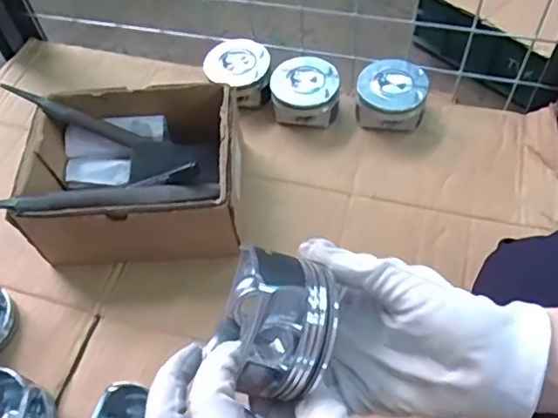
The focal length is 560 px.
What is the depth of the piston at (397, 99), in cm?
62.6
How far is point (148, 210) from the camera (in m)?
0.509
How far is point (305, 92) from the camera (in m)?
0.607
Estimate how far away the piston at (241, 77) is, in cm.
65.2
